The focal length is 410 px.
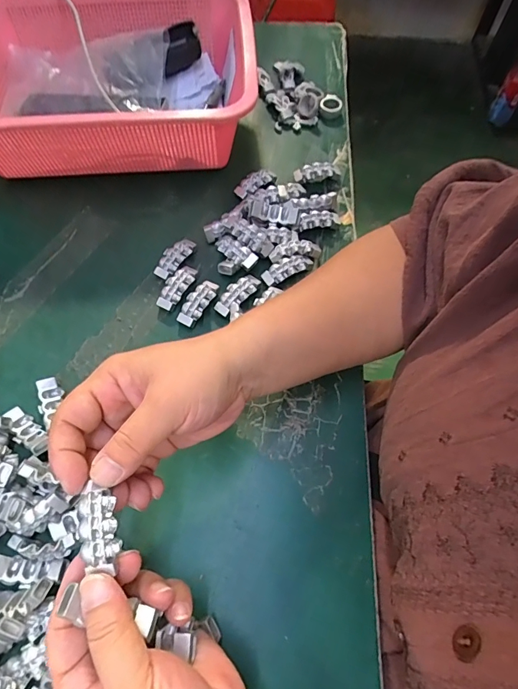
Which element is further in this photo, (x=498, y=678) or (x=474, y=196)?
(x=474, y=196)

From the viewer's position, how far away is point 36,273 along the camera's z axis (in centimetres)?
38.3

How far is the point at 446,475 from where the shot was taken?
20.4 centimetres

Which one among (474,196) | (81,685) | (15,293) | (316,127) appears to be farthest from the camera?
(316,127)

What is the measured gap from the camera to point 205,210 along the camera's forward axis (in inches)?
16.72

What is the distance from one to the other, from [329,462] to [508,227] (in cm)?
18.7

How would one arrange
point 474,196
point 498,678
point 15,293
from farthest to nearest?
point 15,293
point 474,196
point 498,678

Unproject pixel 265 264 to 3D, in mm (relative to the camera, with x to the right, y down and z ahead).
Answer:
(6, -73, 386)

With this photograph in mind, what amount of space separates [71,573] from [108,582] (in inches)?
0.97

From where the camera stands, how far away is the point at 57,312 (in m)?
0.361

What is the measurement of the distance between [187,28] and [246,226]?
26.5 centimetres

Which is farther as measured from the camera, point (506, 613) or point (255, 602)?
point (255, 602)

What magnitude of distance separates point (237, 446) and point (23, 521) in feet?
0.504

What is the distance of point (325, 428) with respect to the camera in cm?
31.6

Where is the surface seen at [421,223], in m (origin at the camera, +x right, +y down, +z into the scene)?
(0.114, -0.084, 0.298)

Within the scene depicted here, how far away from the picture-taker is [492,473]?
0.614 ft

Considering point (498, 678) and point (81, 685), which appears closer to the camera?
point (498, 678)

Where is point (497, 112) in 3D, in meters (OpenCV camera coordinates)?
(0.874, -0.846, 1.599)

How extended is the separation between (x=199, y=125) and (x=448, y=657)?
1.354 ft

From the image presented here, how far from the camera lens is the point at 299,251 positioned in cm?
38.2

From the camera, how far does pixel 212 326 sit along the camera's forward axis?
1.184 ft

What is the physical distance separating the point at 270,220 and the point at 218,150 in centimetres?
9.1

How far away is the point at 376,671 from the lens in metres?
0.239
